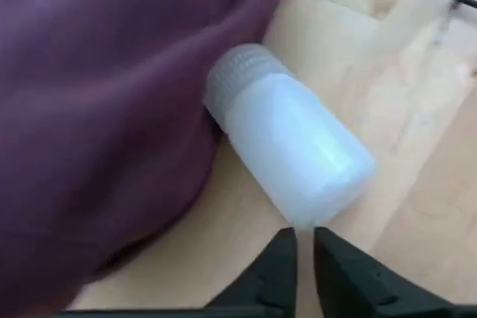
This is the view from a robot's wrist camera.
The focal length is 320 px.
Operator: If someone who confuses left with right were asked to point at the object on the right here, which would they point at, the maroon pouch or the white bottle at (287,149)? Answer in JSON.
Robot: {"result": "the maroon pouch"}
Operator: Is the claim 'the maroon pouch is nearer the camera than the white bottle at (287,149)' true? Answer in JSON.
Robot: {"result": "yes"}
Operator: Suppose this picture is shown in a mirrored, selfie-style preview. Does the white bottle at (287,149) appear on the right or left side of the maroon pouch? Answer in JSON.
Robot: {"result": "left"}
